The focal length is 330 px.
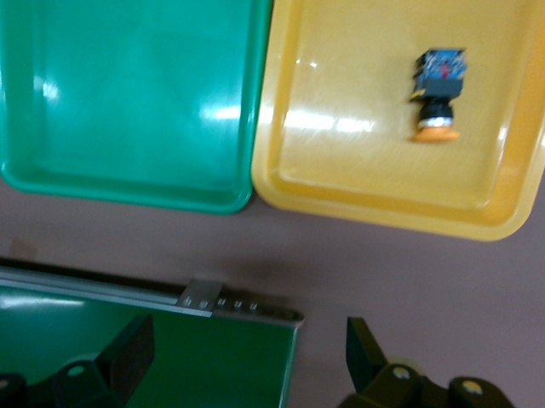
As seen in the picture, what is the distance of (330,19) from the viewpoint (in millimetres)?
310

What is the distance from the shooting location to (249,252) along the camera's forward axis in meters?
0.35

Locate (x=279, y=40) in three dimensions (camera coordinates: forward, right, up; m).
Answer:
(0.289, 0.004, 0.146)

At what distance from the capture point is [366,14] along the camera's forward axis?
308 millimetres

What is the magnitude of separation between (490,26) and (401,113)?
11.1 centimetres

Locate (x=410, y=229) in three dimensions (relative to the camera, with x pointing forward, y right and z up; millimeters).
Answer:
(340, 140, -25)

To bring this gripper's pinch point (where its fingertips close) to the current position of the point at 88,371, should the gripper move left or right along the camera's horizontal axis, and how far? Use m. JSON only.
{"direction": "left", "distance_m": 0.050}

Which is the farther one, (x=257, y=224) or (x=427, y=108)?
(x=257, y=224)

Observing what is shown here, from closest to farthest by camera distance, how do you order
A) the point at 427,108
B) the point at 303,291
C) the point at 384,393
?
the point at 384,393, the point at 427,108, the point at 303,291

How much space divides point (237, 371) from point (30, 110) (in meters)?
0.33

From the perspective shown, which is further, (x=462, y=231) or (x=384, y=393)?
(x=462, y=231)

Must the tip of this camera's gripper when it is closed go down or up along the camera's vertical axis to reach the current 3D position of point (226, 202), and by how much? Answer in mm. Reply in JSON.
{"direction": "up", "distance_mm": 62}

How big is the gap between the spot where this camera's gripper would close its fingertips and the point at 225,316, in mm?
134

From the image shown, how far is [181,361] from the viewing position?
297 millimetres

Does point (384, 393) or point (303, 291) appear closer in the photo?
point (384, 393)

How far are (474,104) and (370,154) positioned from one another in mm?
110

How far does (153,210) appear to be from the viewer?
34.6 centimetres

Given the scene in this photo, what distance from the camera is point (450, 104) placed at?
1.036ft

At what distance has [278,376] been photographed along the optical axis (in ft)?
0.98

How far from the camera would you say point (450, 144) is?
32.4cm

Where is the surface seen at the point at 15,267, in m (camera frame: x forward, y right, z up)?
(0.361, -0.287, -0.069)

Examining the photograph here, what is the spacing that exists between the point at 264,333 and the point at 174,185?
170mm

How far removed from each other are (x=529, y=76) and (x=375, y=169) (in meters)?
0.16

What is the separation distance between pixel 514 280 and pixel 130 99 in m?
0.44

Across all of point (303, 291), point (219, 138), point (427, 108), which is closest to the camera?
point (427, 108)

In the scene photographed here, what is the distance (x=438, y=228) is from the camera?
0.32 m

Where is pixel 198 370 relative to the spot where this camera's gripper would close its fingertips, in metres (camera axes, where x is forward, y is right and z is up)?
(0.134, -0.058, -0.091)
